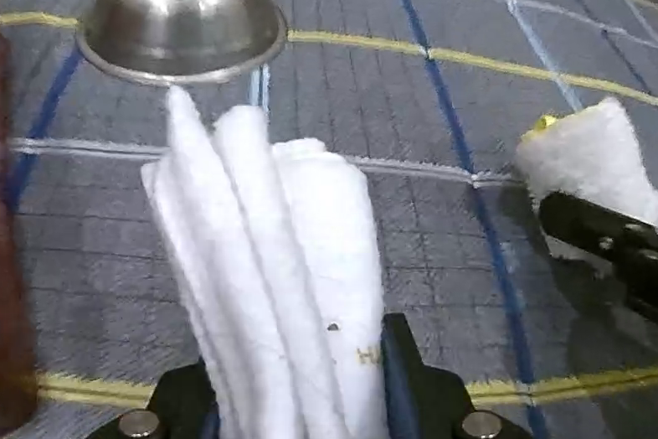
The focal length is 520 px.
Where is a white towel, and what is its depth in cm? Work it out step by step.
Location: (268, 231)
Opposite edges: (186, 309), (378, 263)
Apparent span = sqrt((378 - 186)^2 + (309 - 263)^2) = 197 px
Real span: about 4.3 cm
Depth = focal length * real span / apparent span = 520 * 4.3 / 197 = 11.4 cm
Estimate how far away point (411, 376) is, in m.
0.092
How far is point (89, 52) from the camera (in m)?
0.265
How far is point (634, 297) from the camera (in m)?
0.140
